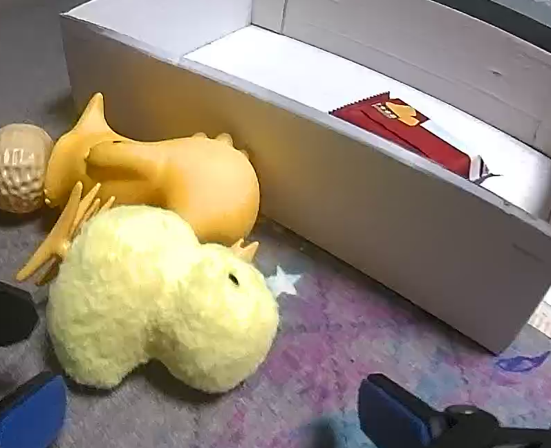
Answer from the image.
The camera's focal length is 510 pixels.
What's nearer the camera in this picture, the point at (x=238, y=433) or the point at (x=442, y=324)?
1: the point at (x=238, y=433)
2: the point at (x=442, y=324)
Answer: 1
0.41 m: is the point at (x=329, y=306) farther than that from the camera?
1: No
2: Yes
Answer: 1
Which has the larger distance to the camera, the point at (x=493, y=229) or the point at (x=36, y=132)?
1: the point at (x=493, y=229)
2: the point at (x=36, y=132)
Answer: 2
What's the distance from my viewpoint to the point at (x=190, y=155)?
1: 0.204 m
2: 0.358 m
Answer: 1
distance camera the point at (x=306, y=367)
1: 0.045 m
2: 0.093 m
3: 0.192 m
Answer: 3
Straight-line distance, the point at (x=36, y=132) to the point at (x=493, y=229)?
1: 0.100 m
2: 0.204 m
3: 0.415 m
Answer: 2
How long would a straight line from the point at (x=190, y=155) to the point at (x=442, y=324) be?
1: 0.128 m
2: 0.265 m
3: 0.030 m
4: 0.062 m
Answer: 1
